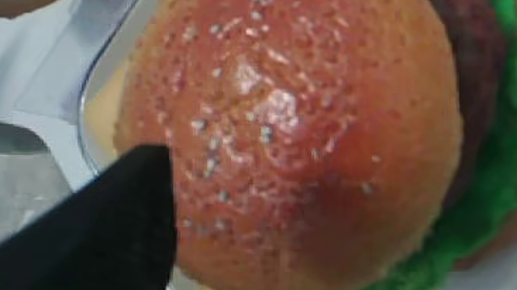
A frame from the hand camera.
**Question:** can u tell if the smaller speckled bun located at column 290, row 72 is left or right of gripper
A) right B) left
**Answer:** B

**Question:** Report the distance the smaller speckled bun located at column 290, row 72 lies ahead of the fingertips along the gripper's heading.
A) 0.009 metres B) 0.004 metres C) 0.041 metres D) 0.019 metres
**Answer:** D

